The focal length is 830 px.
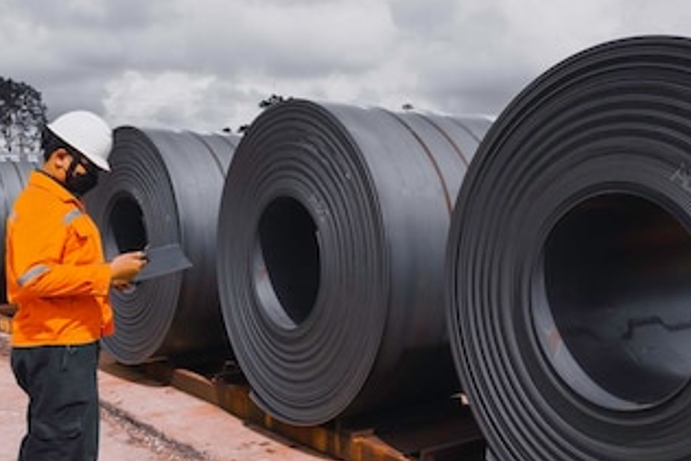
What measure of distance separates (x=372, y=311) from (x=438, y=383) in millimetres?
680

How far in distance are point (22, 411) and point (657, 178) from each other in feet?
14.3

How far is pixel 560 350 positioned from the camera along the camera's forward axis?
305cm

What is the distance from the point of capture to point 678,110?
99.1 inches

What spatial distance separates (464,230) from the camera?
3.34 m

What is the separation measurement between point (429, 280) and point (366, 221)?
42 cm

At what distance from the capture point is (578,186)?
2837 mm

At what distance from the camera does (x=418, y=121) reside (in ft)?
14.9

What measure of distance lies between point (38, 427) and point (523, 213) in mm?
1929

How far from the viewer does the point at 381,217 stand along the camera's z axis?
3.88 metres

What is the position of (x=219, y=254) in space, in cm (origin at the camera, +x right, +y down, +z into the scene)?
(-77, 15, 519)

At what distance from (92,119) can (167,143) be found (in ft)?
8.78

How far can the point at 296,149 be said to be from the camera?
4.46 metres

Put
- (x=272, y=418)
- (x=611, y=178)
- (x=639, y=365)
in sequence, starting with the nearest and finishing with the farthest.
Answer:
(x=611, y=178)
(x=639, y=365)
(x=272, y=418)

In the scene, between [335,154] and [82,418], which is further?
[335,154]

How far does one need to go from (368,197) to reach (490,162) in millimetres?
901

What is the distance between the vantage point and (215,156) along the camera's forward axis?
6.11 m

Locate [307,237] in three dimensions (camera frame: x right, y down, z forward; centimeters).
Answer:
(-24, 4, 534)

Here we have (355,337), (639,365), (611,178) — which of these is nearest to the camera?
(611,178)

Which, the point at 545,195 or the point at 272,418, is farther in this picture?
the point at 272,418

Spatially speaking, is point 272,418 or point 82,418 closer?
point 82,418

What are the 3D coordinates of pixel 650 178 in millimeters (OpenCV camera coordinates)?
(979, -168, 2597)

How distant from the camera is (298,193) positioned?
4454 mm
